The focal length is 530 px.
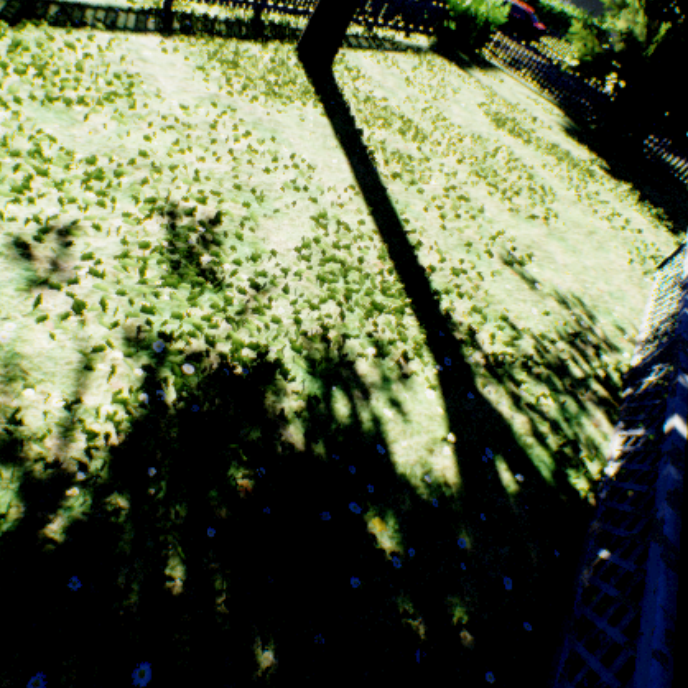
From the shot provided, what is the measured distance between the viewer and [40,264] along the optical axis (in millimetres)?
3859

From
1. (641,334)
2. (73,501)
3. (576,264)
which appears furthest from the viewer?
(576,264)

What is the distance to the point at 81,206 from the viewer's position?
4.40m

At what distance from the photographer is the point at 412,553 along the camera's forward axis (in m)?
3.83

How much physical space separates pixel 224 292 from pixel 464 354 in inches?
106

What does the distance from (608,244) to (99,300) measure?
10.0m

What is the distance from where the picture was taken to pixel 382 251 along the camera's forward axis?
641 centimetres

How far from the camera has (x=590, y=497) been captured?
5253 millimetres

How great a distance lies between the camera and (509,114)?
15.2m

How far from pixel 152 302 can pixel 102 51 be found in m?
4.56

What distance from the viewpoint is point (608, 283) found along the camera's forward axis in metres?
9.27

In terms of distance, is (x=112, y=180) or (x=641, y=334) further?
(x=641, y=334)

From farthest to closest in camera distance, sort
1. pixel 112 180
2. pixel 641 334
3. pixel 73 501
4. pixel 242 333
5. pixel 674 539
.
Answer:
pixel 641 334
pixel 112 180
pixel 242 333
pixel 674 539
pixel 73 501

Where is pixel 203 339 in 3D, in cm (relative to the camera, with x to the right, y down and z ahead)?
(-114, -5, 418)

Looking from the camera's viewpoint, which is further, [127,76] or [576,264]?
[576,264]

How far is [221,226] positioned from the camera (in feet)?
17.2

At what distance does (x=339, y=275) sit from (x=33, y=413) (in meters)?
3.30

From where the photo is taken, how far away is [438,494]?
4370 mm

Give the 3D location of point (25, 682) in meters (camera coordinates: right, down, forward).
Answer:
(-1.43, 1.49, 2.45)

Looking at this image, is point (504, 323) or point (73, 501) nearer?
point (73, 501)

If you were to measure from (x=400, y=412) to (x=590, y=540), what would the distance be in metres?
1.81

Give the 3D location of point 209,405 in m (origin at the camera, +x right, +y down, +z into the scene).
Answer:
(-0.98, 0.43, 3.83)

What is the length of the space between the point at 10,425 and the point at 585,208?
1199 cm
